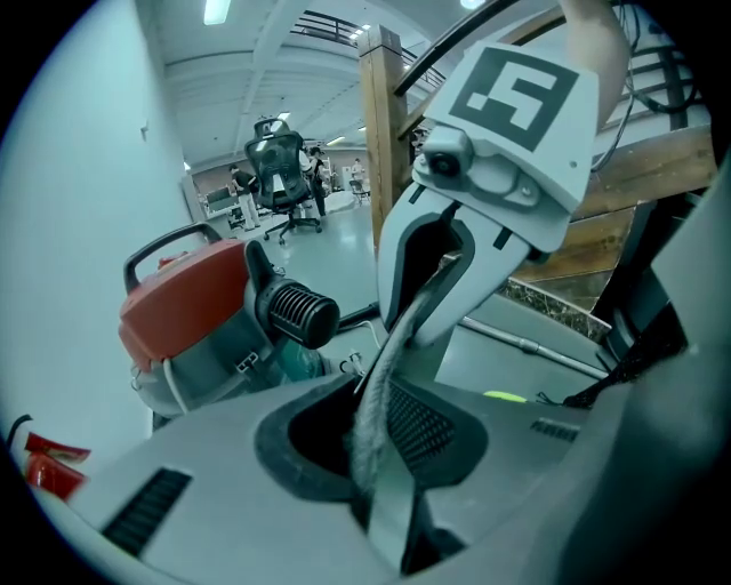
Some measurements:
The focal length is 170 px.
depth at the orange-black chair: not found
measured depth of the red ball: not found
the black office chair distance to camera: 1.34 metres
